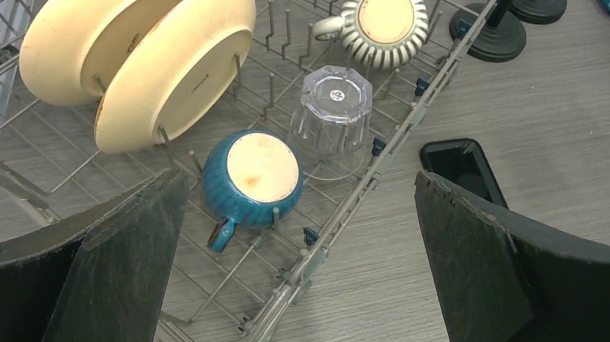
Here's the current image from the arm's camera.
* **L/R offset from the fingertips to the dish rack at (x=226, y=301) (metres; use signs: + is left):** 0.074
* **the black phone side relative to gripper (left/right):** right
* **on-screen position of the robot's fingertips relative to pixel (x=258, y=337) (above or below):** above
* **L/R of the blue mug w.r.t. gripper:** left
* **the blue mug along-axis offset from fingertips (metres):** 0.092
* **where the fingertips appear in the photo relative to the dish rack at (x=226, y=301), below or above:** above
